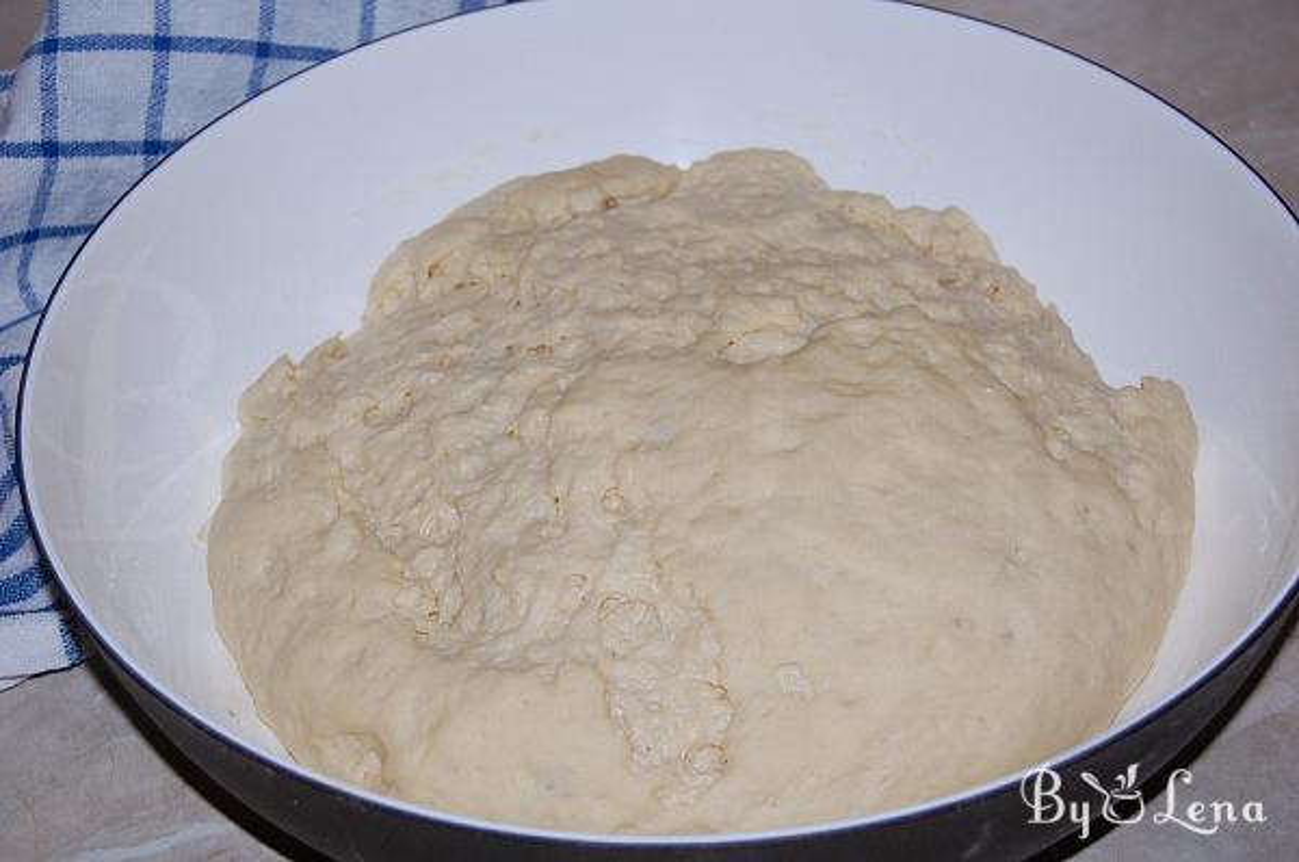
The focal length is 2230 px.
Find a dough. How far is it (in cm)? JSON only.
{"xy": [696, 507], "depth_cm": 53.5}
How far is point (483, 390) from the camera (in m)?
0.588
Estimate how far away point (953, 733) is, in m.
0.506
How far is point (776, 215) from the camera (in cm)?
64.5
